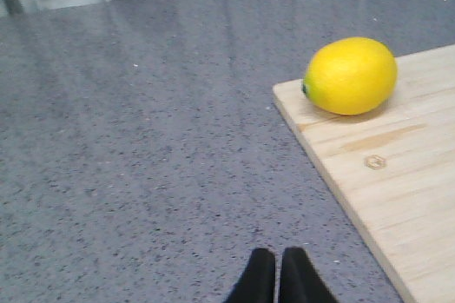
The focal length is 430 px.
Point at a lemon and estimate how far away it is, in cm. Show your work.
Pixel: (352, 74)
Edges: (305, 75), (396, 75)
Size in pixels = 396 - 305 = 91 px
Actual size ≈ 7.7 cm
Depth = focal length · actual size / size in pixels = 430 · 7.7 / 91 = 36.4 cm
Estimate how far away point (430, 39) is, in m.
0.539
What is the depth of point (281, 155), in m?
0.372
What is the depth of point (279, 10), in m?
0.611
